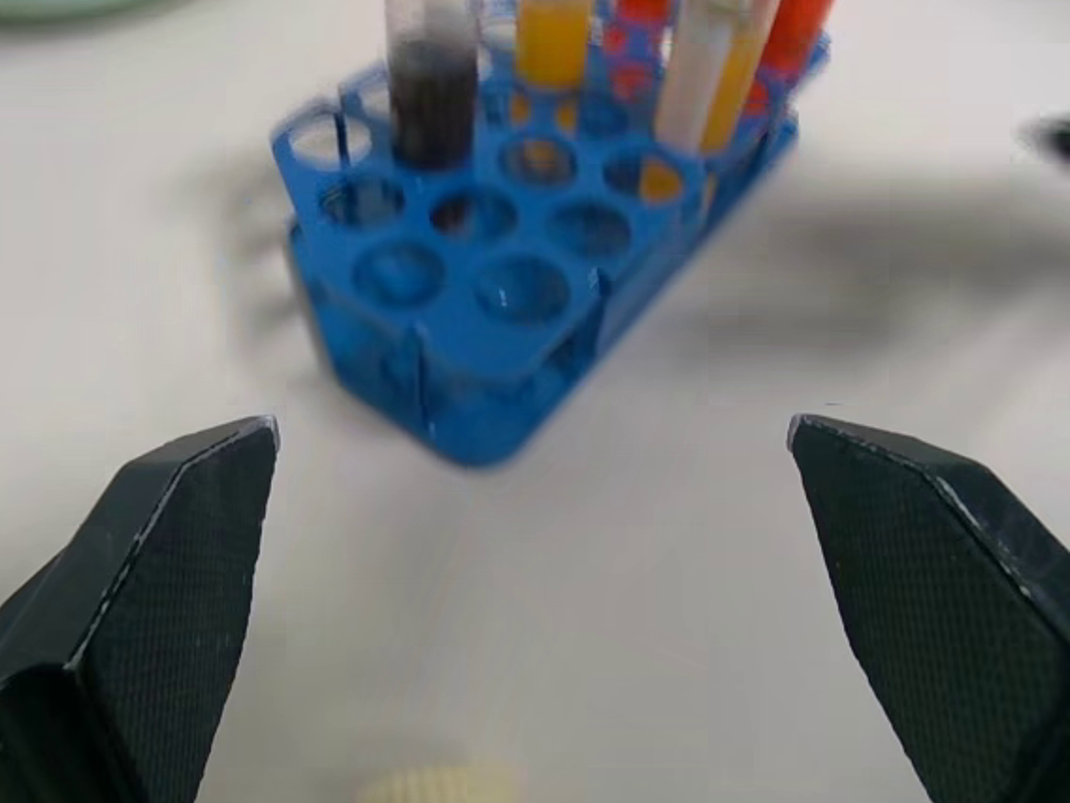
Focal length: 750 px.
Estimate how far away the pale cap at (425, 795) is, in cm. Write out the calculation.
Real span ~ 3.5 cm
Edge pixels: (358, 795), (517, 795)
Span in the image = 517 - 358 = 159 px
Depth = focal length * real span / span in the image = 750 * 3.5 / 159 = 16.5 cm
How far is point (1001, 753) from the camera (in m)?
0.063
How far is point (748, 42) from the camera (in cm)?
23.6
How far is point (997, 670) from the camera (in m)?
0.064
